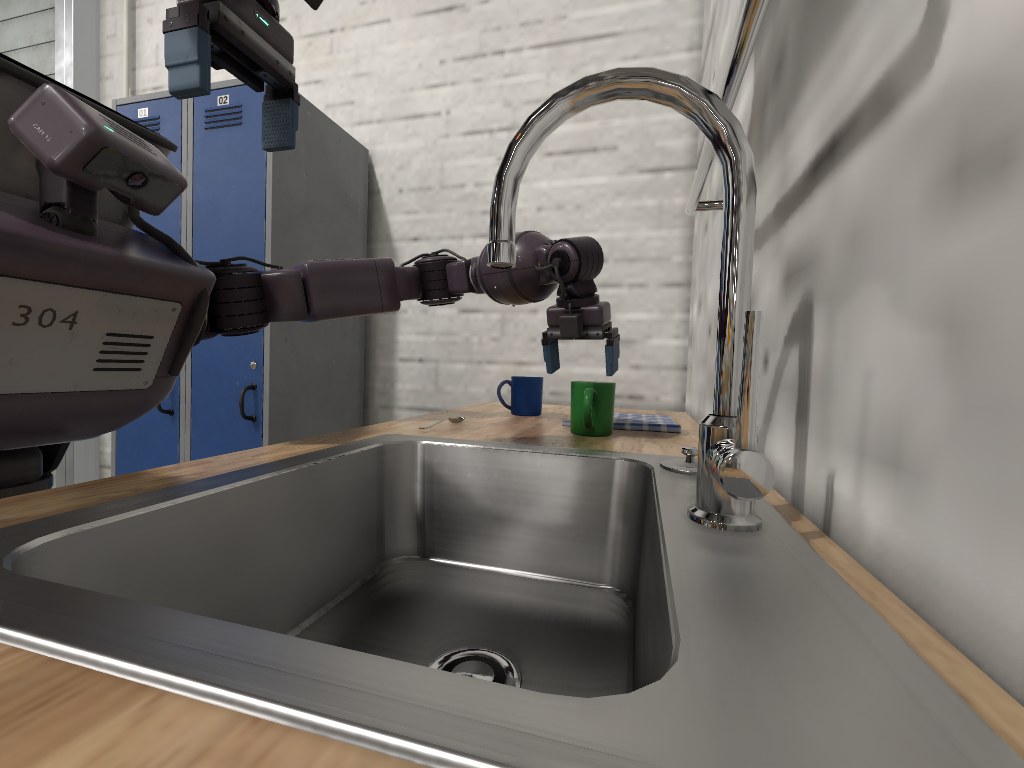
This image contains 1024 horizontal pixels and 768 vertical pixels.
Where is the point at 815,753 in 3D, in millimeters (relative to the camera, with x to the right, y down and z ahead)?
(92, 112, 139)

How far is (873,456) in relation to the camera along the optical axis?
0.28 m

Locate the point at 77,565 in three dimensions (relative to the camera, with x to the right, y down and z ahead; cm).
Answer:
(-28.5, 11.9, 29.9)

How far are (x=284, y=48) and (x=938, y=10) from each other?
0.54m

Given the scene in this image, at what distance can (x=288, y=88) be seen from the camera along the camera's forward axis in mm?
502

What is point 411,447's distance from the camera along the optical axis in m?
0.68

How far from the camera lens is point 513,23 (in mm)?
1507

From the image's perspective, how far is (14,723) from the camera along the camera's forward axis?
0.14 meters

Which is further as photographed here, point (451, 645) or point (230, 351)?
point (230, 351)

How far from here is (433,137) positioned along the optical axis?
159.3 cm

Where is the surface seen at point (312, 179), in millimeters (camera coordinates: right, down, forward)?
(-606, -621, 1386)

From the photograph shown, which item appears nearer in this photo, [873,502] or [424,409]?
[873,502]

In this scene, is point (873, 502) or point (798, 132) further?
point (798, 132)

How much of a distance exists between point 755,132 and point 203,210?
4.589 feet

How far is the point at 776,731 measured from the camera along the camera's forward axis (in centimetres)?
14.7

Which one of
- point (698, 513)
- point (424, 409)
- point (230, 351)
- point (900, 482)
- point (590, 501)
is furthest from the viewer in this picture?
point (424, 409)

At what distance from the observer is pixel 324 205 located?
144.3 centimetres

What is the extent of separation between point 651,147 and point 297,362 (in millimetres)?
1256

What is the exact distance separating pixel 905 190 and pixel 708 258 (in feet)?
2.71

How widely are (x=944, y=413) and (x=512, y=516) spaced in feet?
1.64

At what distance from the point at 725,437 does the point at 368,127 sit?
1777 mm

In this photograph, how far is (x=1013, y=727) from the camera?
0.509 feet

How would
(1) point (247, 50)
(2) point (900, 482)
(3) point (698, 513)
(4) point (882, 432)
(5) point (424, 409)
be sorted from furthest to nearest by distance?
(5) point (424, 409)
(1) point (247, 50)
(3) point (698, 513)
(4) point (882, 432)
(2) point (900, 482)
